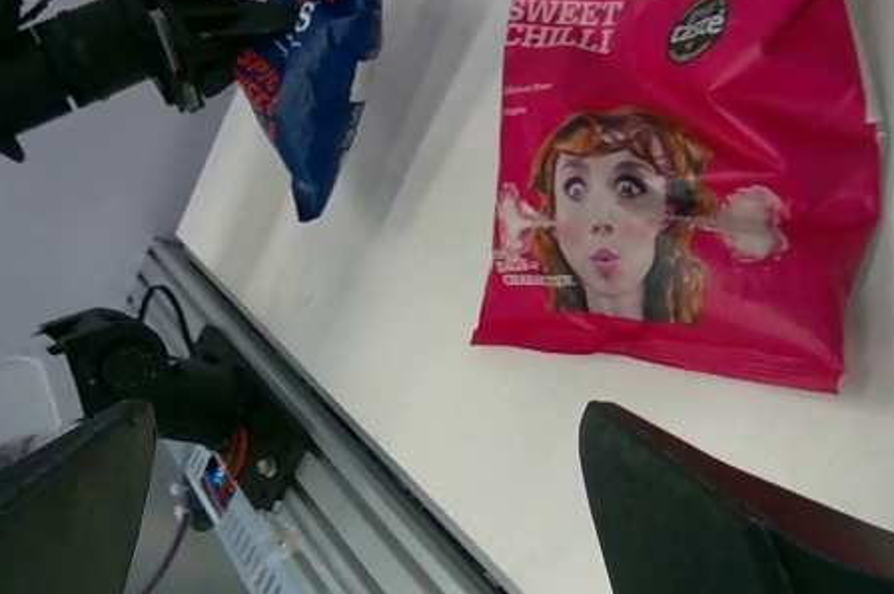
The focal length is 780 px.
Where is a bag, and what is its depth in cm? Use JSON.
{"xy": [691, 156], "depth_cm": 31.9}
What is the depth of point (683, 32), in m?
0.331
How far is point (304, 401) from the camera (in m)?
0.560
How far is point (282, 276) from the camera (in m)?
0.622
